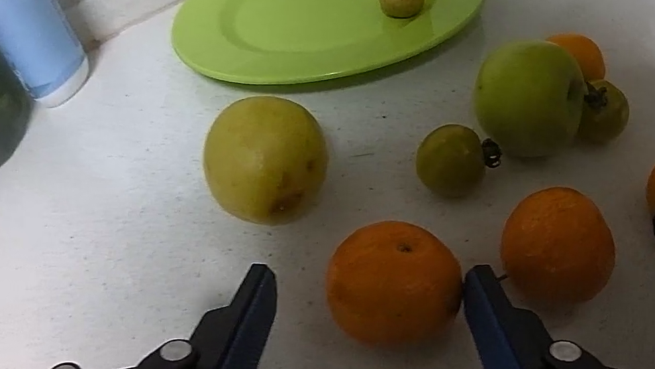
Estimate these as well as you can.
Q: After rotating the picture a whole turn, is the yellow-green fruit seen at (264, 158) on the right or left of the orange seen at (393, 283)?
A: left
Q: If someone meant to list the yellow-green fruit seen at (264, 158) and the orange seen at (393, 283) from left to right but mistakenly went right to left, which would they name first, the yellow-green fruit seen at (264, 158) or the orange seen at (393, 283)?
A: the orange
